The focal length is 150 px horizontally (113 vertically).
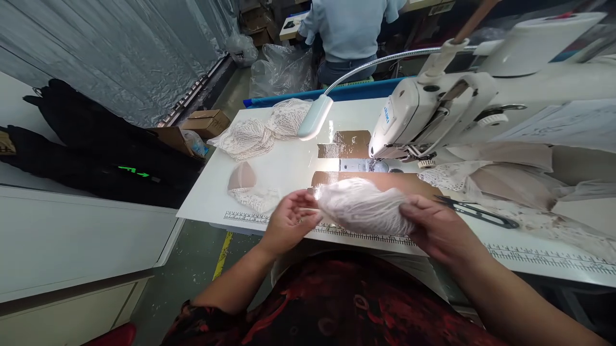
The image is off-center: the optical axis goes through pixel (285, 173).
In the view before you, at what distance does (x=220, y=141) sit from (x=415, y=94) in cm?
43.1

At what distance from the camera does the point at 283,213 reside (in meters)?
0.236

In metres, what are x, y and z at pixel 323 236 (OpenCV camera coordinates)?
(0.071, 0.157, 0.280)

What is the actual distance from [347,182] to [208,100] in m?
2.433

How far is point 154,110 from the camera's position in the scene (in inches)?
56.11

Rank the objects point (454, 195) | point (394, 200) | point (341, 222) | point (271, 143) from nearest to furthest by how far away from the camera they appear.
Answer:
1. point (394, 200)
2. point (341, 222)
3. point (454, 195)
4. point (271, 143)

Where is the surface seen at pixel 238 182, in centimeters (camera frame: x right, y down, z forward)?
(-11.6, 3.0, 37.2)

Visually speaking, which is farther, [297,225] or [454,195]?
[454,195]

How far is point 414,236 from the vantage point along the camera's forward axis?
214 mm

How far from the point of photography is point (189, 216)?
36.8 centimetres

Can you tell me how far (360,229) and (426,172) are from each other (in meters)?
0.228

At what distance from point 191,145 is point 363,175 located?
155.8 cm

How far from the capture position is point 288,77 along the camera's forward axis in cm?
115.0

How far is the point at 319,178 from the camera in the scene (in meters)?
0.353

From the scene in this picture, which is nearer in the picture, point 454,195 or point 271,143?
point 454,195

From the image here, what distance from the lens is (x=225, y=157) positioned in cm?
45.2

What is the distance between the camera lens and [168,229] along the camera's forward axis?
1.120 meters

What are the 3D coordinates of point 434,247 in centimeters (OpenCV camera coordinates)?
(18.9, 12.4, 19.0)

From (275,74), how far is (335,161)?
1.247 m

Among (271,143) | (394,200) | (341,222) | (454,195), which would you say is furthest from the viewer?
(271,143)

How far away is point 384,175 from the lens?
12.90 inches

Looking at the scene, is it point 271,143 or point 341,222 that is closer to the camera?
point 341,222

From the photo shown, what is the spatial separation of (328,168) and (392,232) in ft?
0.671
